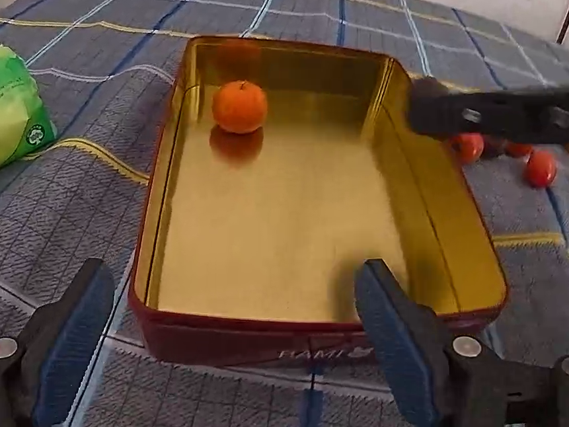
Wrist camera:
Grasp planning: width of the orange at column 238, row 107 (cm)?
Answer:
3.8 cm
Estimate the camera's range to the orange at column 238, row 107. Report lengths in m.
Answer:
0.282 m
